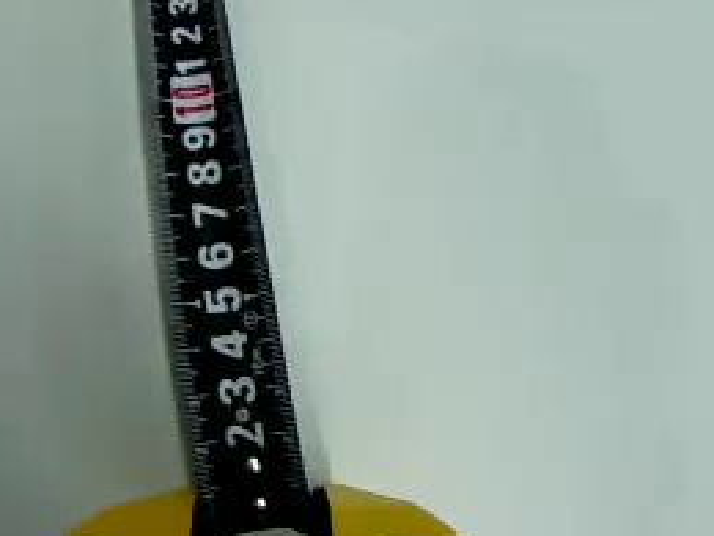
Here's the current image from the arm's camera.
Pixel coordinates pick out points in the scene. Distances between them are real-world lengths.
How far are the spot at 679,94 and the spot at 72,300 from each other?
20.1 centimetres

Not the pixel distance, the real one: how far is the spot at 429,449 from the spot at 347,430?
2.1 centimetres

Need depth of the spot at 72,300 from the camera.
13.1 centimetres

How far is the spot at 654,287 from me, looking through this camera?
15.7 centimetres

What's the spatial distance between the spot at 160,430 and the spot at 528,353?
9.4 centimetres

Find the depth of the spot at 429,449.
13.8 centimetres

